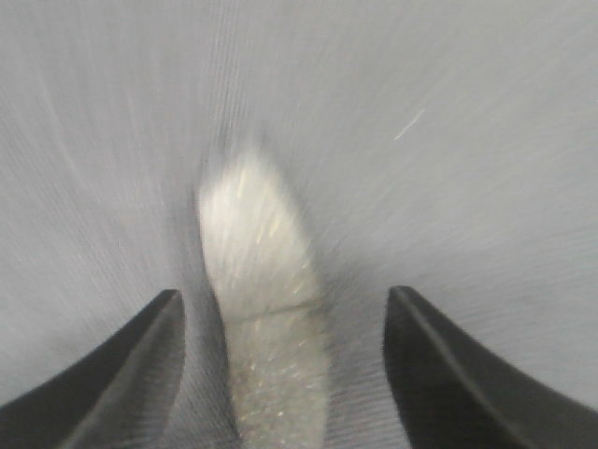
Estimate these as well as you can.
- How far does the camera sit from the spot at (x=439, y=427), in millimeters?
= 86
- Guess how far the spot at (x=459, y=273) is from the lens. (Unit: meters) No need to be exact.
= 0.19
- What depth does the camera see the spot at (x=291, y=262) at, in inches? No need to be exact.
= 7
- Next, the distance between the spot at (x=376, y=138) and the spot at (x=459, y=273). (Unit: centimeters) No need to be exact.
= 6
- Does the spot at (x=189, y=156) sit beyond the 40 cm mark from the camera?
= No.
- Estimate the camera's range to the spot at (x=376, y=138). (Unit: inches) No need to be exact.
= 7
